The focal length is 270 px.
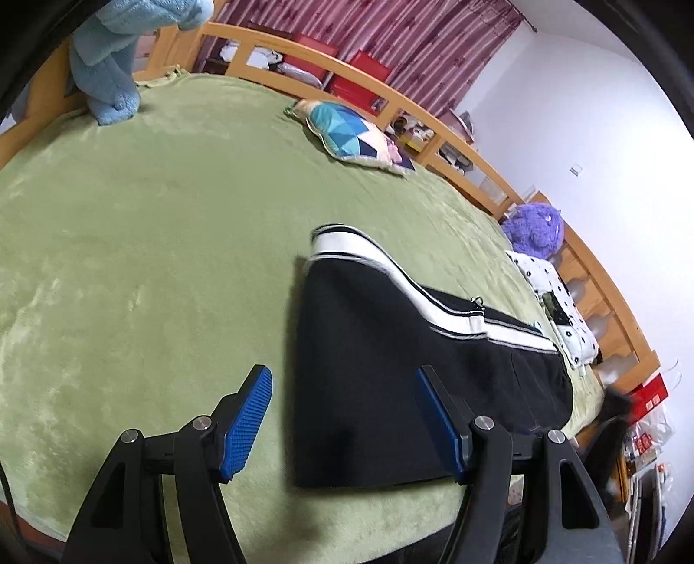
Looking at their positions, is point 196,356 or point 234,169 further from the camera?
point 234,169

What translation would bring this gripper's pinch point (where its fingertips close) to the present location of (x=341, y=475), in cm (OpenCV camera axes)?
(-0.2, 8.6, 2.9)

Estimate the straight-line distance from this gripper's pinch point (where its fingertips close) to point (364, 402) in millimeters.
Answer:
78

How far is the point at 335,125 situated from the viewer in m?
0.579

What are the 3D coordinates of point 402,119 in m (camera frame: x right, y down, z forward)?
(0.440, -1.378, 1.633)

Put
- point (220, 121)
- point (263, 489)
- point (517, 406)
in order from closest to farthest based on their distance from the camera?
point (263, 489) → point (517, 406) → point (220, 121)

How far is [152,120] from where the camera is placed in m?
0.335

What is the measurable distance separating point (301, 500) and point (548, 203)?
187.4cm

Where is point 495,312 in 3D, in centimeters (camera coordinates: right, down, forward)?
(29.4, 1.9, 46.0)

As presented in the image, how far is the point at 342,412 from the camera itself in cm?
18.4

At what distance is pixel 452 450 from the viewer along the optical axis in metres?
0.070

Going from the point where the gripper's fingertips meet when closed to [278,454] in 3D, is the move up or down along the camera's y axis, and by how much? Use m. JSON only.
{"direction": "down", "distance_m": 0.072}

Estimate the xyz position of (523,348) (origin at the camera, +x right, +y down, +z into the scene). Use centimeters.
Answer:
(36.8, 9.3, 45.3)

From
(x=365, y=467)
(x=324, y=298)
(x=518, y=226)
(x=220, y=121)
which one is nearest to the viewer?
(x=365, y=467)

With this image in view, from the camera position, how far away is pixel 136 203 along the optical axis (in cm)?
22.1

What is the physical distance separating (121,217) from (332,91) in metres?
1.810

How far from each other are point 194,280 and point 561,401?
0.690 m

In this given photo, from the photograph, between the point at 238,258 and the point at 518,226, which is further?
the point at 518,226

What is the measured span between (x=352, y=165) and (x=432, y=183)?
53.1 cm

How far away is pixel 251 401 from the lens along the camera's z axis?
92 millimetres

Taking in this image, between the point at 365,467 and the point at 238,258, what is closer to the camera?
the point at 365,467

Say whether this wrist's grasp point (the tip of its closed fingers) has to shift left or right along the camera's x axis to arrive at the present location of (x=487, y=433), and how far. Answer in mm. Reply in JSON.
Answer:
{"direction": "right", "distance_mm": 46}

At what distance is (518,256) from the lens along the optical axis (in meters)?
1.122

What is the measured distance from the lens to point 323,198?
432 millimetres

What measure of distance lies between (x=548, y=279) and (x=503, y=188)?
0.582 m

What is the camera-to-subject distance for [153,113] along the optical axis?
13.86 inches

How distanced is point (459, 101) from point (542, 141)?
1035mm
